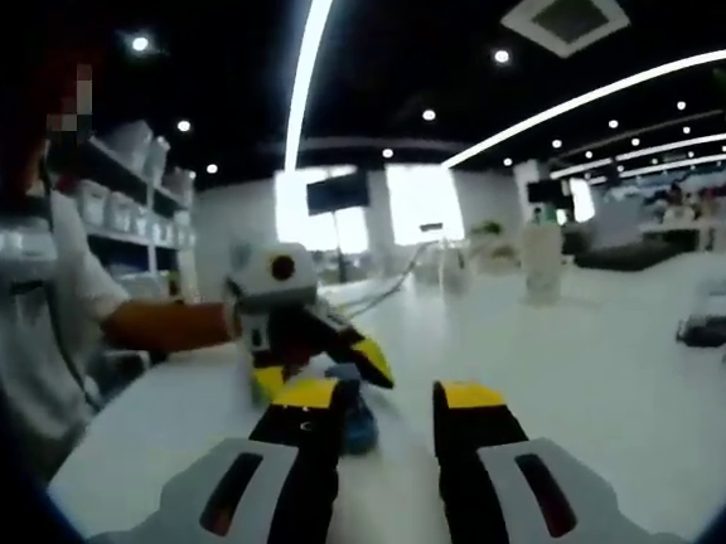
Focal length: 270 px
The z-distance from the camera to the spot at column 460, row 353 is 27 centimeters.
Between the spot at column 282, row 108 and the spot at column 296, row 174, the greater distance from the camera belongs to the spot at column 296, row 174.
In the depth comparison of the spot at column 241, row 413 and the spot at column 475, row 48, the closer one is the spot at column 241, row 413.
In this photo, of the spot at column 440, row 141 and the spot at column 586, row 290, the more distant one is the spot at column 440, row 141.
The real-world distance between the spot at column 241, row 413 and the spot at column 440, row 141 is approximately 528 centimeters.
